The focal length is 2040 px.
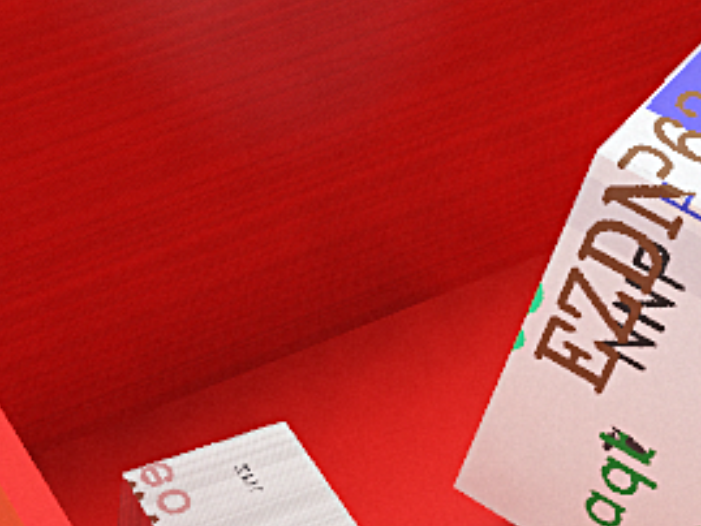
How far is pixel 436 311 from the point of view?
0.596 m

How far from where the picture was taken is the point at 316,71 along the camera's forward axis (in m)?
0.523

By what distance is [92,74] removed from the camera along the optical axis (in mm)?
487

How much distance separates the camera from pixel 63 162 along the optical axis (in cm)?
49.8
